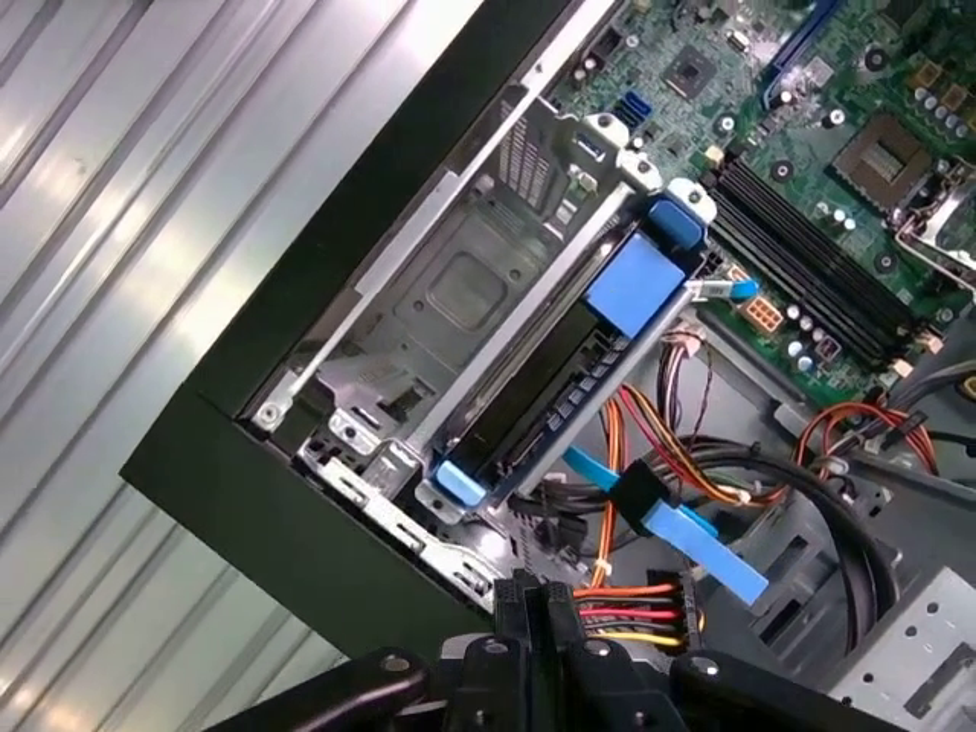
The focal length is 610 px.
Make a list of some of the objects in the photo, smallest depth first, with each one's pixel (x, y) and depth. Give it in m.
black cable bundle: [871, 587], 0.232 m
orange wire bundle: [616, 458], 0.282 m
orange wire bundle: [650, 423], 0.284 m
orange wire bundle: [920, 441], 0.290 m
black RAM slot: [754, 223], 0.315 m
green motherboard: [859, 115], 0.316 m
black cable bundle: [673, 354], 0.319 m
black cable bundle: [911, 391], 0.319 m

